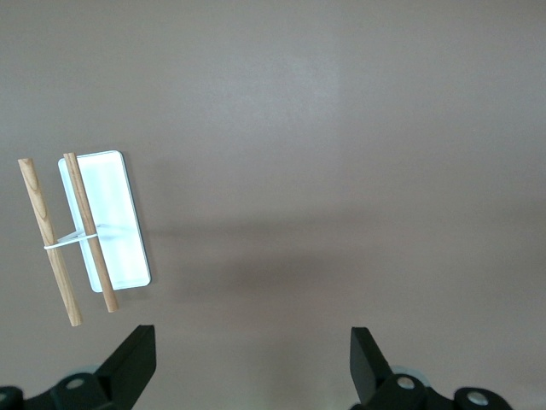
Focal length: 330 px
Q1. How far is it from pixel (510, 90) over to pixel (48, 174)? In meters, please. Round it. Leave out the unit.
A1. 0.77

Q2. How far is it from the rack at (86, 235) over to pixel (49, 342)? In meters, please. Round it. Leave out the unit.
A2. 0.30

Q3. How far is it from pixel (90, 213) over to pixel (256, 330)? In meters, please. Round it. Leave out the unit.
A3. 0.35

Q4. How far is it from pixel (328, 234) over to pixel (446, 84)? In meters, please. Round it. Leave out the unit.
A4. 0.31

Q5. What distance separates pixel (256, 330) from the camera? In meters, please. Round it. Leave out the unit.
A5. 0.61

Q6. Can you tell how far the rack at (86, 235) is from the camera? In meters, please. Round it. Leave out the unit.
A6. 0.46

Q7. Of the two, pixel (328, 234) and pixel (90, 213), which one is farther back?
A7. pixel (328, 234)

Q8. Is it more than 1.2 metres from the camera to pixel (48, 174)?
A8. no

